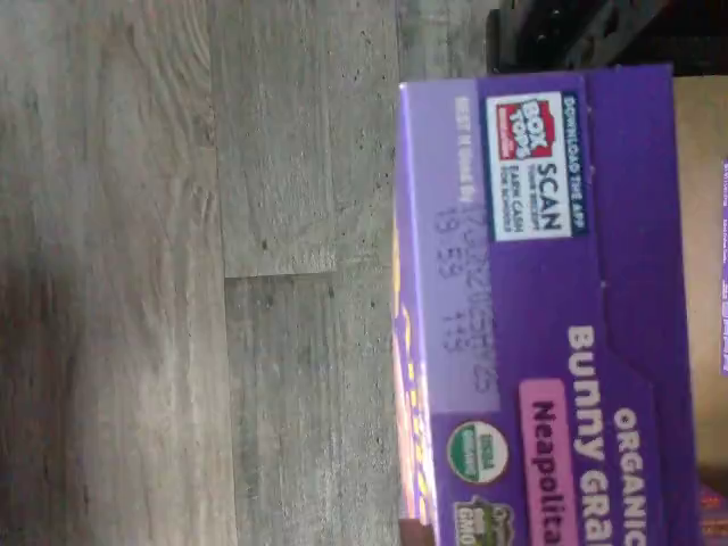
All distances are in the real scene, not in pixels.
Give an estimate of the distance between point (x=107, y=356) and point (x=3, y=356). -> 7.7 centimetres
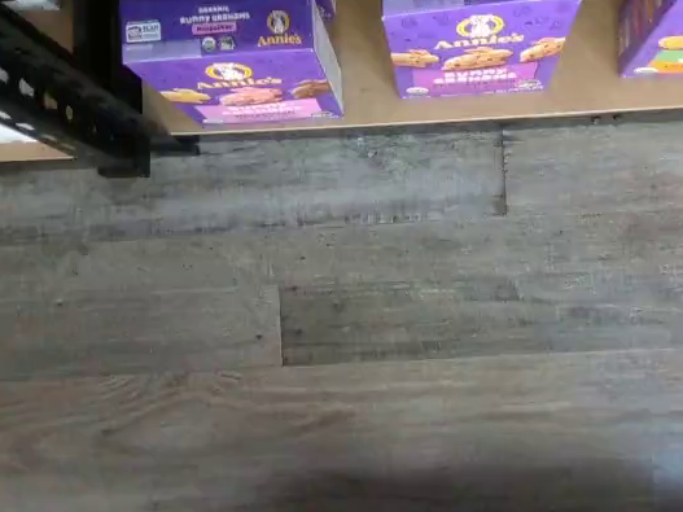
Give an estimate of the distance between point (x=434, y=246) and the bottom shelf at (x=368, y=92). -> 16.9 centimetres
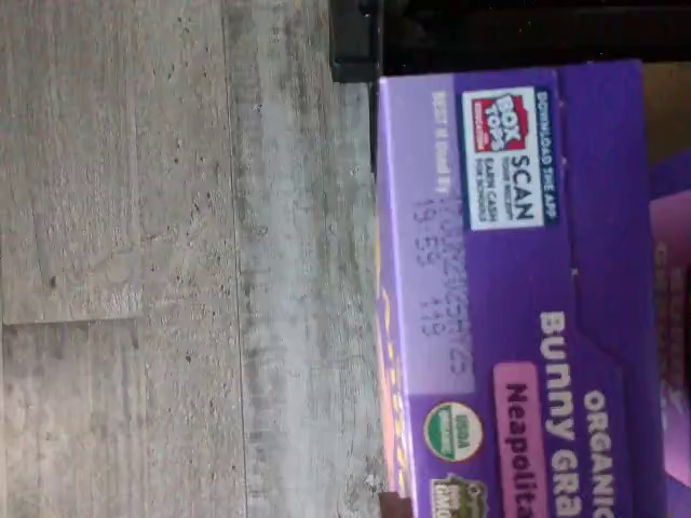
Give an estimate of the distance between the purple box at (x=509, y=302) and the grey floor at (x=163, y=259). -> 31.2 centimetres
